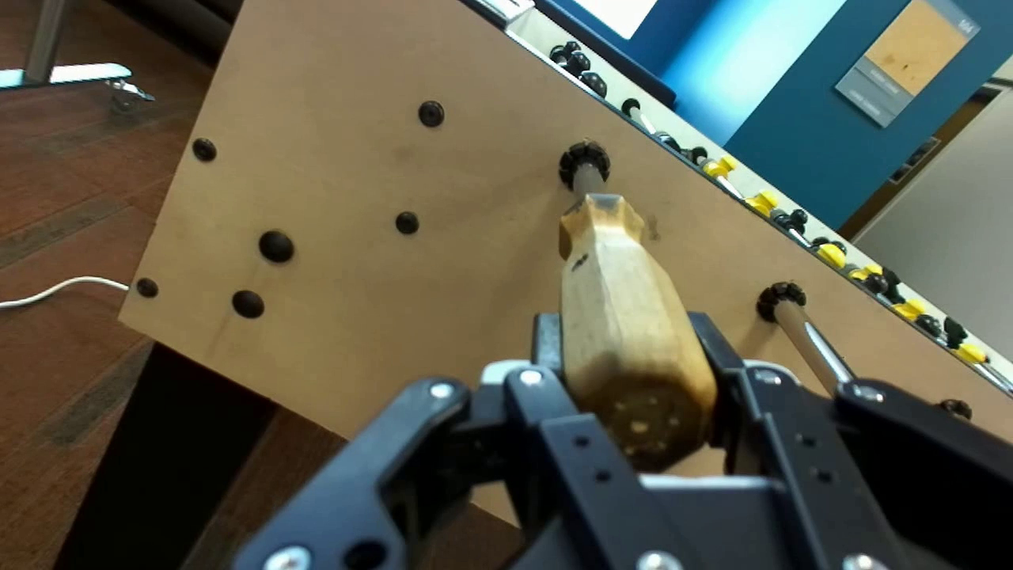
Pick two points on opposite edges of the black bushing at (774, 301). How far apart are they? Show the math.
Physical span ≈ 2.8 cm
Edges: (758, 311), (800, 288)
Span in the image = √((800 − 758)² + (311 − 288)²) = 48 px
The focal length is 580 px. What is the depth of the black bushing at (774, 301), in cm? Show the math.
Depth = focal length × physical span / span in the image = 580 × 2.8 / 48 = 33.8 cm
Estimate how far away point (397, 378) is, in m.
0.401
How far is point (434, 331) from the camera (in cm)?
38.2
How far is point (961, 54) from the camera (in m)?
1.920
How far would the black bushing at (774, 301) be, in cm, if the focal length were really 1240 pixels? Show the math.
Depth = focal length × physical span / span in the image = 1240 × 2.8 / 48 = 72.3 cm
